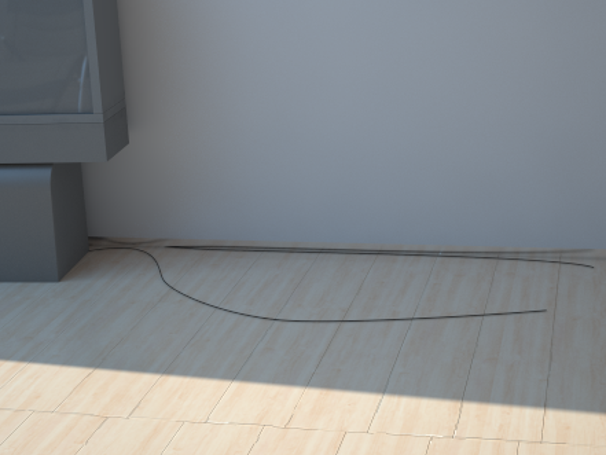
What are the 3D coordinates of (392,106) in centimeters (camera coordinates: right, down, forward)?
(36, -49, 495)

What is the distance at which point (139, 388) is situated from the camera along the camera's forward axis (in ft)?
13.1

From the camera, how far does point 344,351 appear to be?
420cm

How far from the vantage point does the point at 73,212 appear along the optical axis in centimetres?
519

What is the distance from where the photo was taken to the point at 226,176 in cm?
522

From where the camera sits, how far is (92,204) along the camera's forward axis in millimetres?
5407

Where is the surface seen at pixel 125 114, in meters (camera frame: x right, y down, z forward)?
(-0.75, -0.48, 5.12)

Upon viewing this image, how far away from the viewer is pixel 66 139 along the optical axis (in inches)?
192

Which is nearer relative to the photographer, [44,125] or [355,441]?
[355,441]

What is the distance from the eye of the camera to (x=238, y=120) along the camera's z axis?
5129 millimetres

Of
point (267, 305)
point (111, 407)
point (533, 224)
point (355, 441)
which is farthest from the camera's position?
point (533, 224)

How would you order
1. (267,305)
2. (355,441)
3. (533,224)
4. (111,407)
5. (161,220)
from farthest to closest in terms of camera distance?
1. (161,220)
2. (533,224)
3. (267,305)
4. (111,407)
5. (355,441)

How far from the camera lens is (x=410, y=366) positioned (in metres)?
4.05

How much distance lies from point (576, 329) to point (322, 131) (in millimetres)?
1394

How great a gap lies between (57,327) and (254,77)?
1.32 meters

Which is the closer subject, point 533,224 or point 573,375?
point 573,375

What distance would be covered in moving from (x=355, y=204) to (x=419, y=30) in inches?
30.9

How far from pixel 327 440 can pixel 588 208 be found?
5.98 ft

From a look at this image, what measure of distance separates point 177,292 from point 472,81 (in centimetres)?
144

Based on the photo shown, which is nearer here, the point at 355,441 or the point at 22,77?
the point at 355,441

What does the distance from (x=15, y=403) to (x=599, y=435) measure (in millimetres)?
1807

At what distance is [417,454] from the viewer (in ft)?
11.4

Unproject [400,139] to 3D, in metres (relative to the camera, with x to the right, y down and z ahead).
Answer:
(0.40, -0.36, 4.99)
